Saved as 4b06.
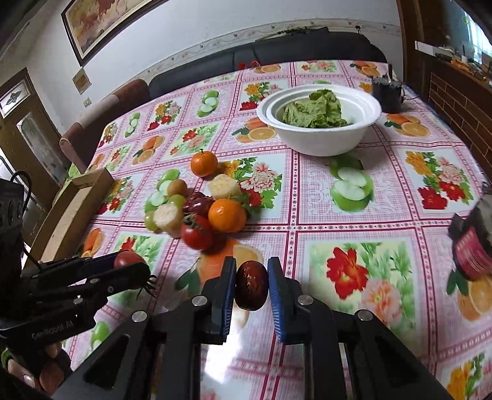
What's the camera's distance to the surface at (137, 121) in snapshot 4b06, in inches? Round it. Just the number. 19
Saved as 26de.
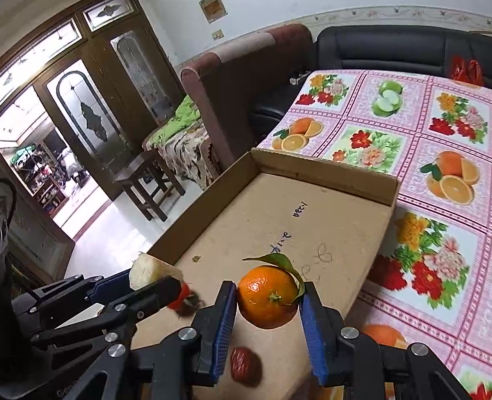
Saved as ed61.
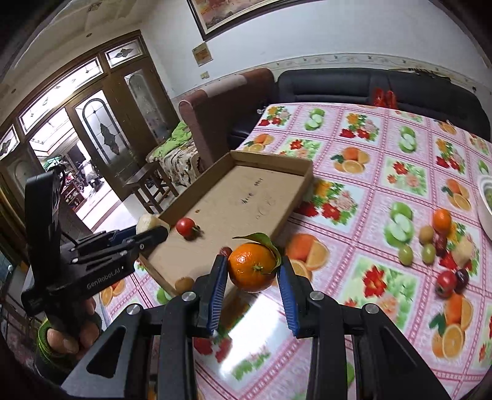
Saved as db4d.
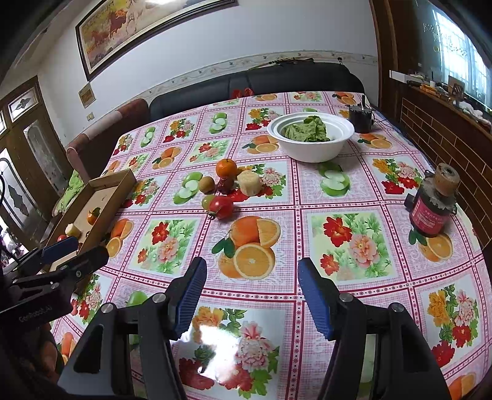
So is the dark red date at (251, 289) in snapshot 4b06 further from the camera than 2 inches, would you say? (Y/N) Y
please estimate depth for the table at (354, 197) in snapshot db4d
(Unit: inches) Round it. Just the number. 9
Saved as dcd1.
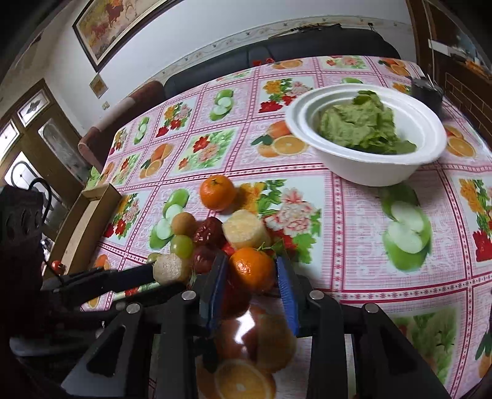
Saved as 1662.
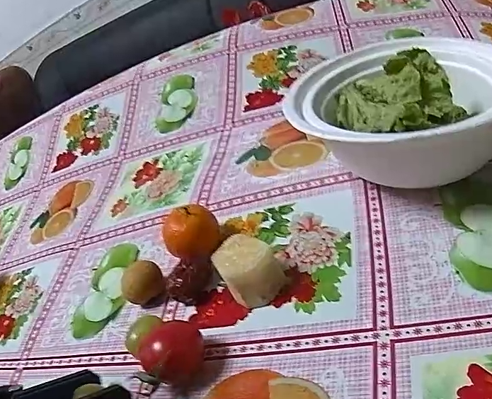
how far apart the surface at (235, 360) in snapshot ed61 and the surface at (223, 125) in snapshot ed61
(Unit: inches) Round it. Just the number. 58
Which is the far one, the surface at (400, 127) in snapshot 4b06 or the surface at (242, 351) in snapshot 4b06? surface at (400, 127) in snapshot 4b06
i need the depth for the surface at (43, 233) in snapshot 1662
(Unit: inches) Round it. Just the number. 16
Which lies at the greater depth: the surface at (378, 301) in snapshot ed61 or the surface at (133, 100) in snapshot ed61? surface at (133, 100) in snapshot ed61
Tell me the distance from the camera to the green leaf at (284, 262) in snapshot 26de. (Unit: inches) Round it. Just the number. 5
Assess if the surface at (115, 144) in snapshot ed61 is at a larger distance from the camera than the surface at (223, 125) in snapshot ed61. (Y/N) Y
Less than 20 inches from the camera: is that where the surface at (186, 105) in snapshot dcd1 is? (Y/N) Y
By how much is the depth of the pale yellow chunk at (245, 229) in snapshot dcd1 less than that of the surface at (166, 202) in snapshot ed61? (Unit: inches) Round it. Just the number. 73
